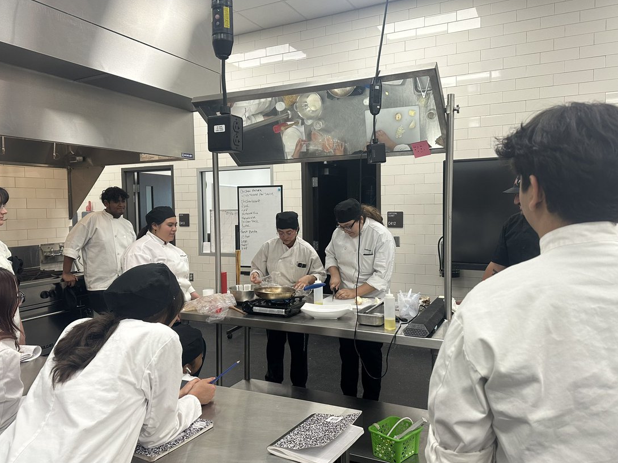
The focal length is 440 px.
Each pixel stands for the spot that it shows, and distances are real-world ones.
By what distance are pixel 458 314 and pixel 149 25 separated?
2162 mm

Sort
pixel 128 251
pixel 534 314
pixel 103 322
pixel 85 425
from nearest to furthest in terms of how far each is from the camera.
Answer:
pixel 534 314 → pixel 85 425 → pixel 103 322 → pixel 128 251

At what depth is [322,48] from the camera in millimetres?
4944

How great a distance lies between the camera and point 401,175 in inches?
181

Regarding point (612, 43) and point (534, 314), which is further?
point (612, 43)

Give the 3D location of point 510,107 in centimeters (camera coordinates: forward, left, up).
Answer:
(411, -189, 116)

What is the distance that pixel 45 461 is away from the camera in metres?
1.12

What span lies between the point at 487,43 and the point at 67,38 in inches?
144

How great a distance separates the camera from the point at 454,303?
3.11 metres

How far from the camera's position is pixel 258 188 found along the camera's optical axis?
5.42 m

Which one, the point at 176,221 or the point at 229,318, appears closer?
the point at 229,318

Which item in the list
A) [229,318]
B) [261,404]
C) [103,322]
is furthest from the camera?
[229,318]

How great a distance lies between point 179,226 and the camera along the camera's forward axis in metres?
6.01

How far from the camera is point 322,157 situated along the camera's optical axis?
2.97 metres

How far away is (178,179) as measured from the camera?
5957mm

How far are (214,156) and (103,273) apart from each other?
2114mm

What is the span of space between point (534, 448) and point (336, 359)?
3.77 m

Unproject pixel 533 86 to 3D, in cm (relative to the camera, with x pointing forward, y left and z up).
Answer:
(401, -206, 133)

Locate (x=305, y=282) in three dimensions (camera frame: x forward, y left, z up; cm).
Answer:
(334, 3, -38)

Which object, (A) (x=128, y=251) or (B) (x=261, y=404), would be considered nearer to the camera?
(B) (x=261, y=404)

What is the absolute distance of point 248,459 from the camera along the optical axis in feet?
4.66

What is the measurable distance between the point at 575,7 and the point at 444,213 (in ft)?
9.50

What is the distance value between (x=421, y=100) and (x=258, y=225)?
347cm
